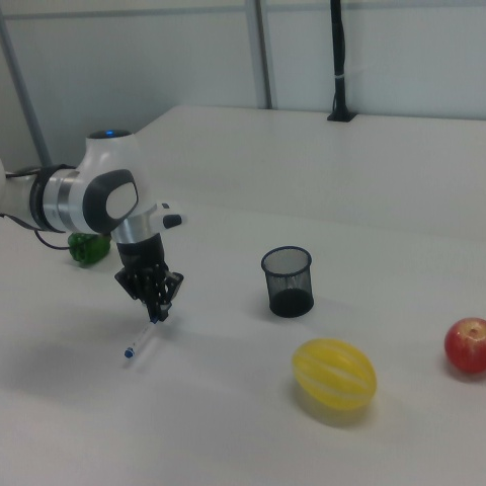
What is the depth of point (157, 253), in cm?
103.7
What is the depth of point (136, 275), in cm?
106.5
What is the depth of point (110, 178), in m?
0.897
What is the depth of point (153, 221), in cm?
100.0
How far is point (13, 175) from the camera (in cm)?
89.4
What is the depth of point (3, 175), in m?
0.717
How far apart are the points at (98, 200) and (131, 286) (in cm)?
26.6
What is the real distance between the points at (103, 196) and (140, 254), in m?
0.165
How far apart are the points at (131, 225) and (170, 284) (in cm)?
13.0
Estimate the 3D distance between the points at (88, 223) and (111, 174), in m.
0.081
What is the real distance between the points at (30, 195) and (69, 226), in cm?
7.4
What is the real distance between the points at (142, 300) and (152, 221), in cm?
17.5
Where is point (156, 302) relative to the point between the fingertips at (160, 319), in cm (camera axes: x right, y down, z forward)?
-0.1, -3.5, -3.8
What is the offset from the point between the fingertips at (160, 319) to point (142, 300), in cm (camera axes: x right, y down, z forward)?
-2.9, -3.8, -2.5
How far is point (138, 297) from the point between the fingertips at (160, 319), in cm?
6.0
